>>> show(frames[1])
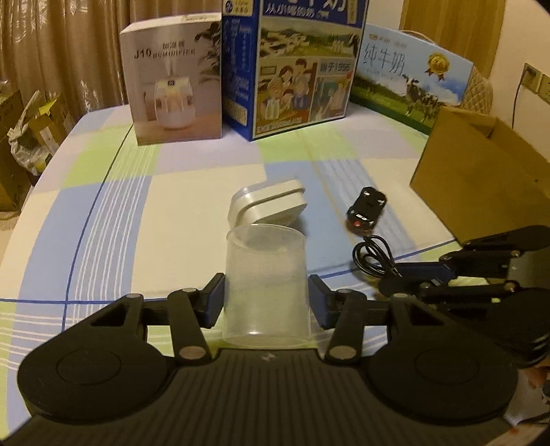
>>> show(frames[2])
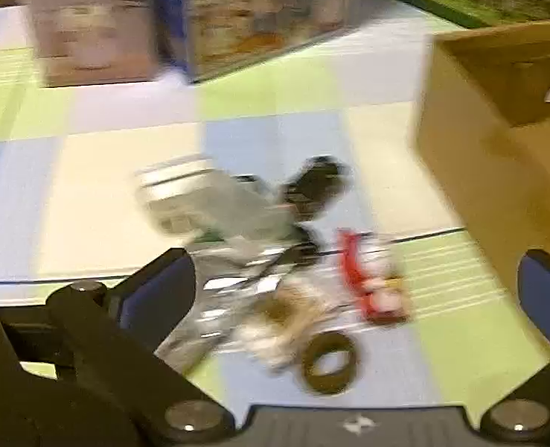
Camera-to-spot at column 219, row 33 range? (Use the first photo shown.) I'd estimate 25.2 cm.
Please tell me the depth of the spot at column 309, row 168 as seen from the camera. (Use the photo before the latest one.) Its depth is about 33.0 cm.
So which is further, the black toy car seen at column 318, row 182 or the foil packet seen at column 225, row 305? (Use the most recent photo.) My answer is the black toy car.
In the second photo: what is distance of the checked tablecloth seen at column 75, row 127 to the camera Roughly 54.0 cm.
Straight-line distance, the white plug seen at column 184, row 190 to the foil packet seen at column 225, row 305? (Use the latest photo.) The distance is about 9.4 cm.
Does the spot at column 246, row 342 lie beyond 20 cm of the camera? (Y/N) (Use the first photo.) N.
